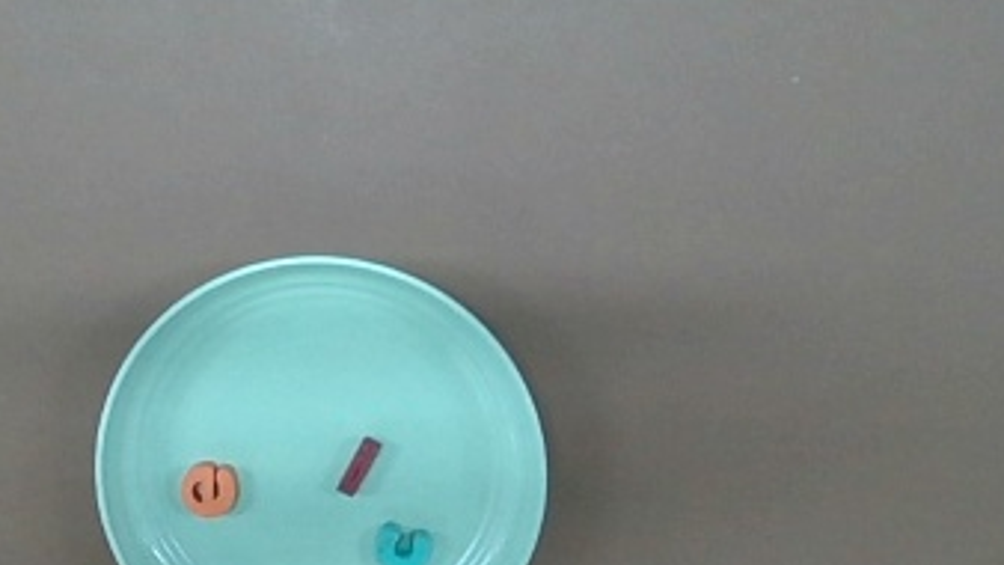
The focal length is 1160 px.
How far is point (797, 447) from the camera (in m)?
0.518
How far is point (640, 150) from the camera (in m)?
0.493
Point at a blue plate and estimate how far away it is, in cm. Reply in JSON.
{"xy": [295, 361], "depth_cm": 51.4}
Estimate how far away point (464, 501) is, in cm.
52.2
